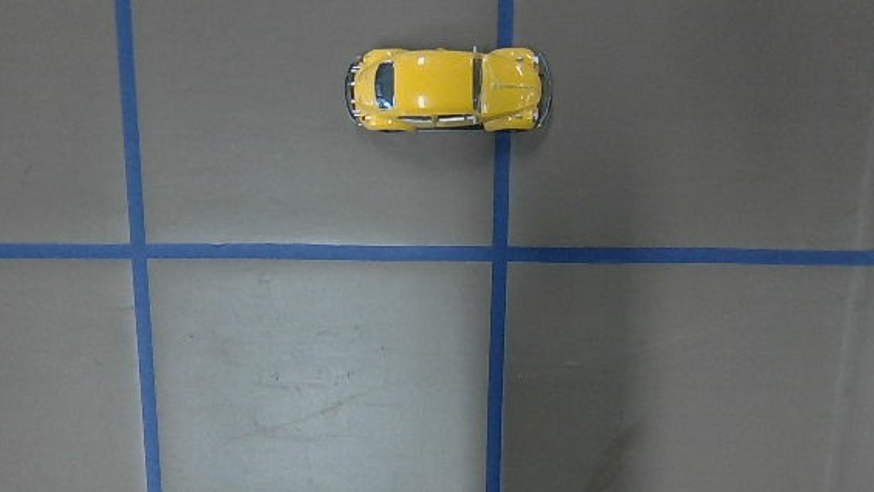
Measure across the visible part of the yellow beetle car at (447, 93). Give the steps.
True span ~ 4.3 cm
Endpoints: (447, 50), (447, 127)
Apparent span = 127 - 50 = 77 px
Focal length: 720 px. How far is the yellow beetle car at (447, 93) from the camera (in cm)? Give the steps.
Depth = focal length * true span / apparent span = 720 * 4.3 / 77 = 40.2 cm
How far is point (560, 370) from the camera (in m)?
0.493
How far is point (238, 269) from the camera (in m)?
0.479
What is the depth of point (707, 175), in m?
0.467
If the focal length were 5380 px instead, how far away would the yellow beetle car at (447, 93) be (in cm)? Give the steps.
Depth = focal length * true span / apparent span = 5380 * 4.3 / 77 = 300.4 cm
